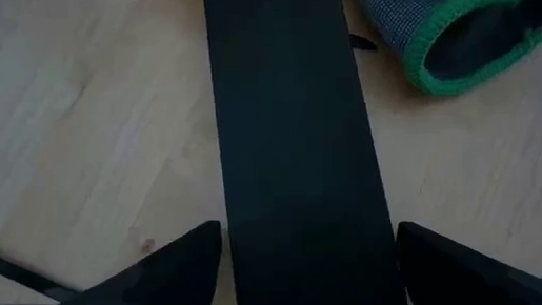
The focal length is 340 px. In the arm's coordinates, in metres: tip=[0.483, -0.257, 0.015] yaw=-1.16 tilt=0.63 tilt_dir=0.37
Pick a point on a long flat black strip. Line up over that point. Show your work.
Long flat black strip: pixel (294, 174)
Where the gripper would land: (307, 232)
Error right in the picture ≈ -0.004 m
Error up in the picture ≈ 0.017 m
Picture right, in the arm's axes = (cos(yaw), sin(yaw)) = (cos(-1.16), sin(-1.16)) = (0.399, -0.917)
Picture up, in the arm's axes = (-sin(yaw), cos(yaw)) = (0.917, 0.399)
Move = error right · picture right + error up · picture up = -0.004 · (0.399, -0.917) + 0.017 · (0.917, 0.399) = (0.014, 0.010) m
Target = tip + move = (0.483, -0.257) + (0.014, 0.010) = (0.497, -0.247) m
Length of the move = √(0.014² + 0.010²) = 0.017 m
Lined up before the move (within 0.02 m)? 0.017 < 0.02, so yes
